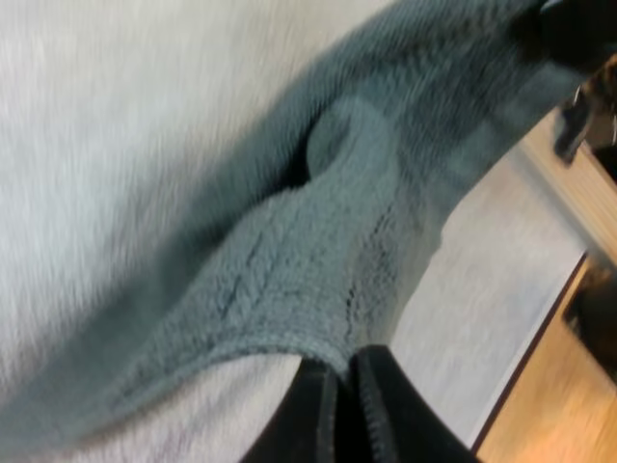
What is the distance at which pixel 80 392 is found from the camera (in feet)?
0.927

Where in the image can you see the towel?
(317, 251)

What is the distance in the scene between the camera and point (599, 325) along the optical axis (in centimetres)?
50.1

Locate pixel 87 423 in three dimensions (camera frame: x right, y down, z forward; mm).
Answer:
(-110, 85, 278)

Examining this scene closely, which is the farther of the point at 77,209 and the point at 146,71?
the point at 146,71

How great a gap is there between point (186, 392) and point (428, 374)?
6.98 inches

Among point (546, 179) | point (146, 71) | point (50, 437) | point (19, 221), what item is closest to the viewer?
point (50, 437)

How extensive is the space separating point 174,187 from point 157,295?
2.70 inches

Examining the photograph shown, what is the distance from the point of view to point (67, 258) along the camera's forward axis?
0.317m

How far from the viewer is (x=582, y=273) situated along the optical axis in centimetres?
54.5

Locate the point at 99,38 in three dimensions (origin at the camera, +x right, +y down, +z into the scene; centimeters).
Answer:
(-13.5, -12.4, 36.0)

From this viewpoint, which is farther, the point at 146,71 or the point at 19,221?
the point at 146,71

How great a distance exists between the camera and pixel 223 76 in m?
0.398

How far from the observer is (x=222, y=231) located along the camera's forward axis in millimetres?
342

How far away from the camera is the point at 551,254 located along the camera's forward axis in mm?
538

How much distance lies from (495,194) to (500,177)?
2.1 centimetres

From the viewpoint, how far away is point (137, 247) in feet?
1.107

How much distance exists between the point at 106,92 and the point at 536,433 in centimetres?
38.8
